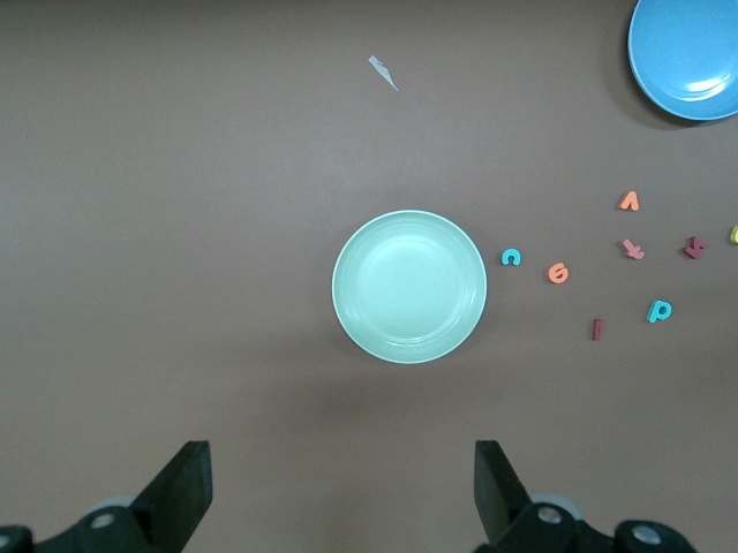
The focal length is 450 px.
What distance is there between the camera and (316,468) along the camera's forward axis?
620 mm

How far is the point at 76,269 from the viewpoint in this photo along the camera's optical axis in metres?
0.59

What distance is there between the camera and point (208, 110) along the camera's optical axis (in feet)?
1.86

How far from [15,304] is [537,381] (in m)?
0.71

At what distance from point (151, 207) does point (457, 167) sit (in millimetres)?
402

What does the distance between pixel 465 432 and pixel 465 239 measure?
26.9cm

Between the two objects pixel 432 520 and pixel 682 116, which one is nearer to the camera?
pixel 682 116

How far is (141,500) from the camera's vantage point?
0.378 ft

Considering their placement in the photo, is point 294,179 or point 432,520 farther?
point 432,520

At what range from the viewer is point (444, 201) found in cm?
58.4

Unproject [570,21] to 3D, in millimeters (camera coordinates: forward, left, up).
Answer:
(562, -251, 331)

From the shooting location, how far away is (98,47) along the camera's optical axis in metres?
0.56

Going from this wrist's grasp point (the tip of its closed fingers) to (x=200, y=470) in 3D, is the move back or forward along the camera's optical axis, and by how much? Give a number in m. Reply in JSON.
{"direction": "back", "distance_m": 0.023}

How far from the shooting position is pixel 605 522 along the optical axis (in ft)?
2.08

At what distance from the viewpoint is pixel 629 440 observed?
0.62 m

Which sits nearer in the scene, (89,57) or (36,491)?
(89,57)

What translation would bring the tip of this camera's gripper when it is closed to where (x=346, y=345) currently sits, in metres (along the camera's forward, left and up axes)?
(0.438, 0.025, -0.023)

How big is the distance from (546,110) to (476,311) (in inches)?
10.83

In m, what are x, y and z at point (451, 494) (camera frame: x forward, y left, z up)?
(0.627, -0.111, -0.301)

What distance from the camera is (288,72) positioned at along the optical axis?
0.56 meters

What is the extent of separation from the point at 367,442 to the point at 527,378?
23.8 cm

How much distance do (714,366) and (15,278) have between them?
3.131 ft

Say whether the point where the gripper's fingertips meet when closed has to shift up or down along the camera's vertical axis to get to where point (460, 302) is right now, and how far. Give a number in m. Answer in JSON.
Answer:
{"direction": "up", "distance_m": 0.035}

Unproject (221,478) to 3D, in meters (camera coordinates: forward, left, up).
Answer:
(0.621, 0.211, -0.276)

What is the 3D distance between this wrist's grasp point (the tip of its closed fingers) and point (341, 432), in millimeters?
475
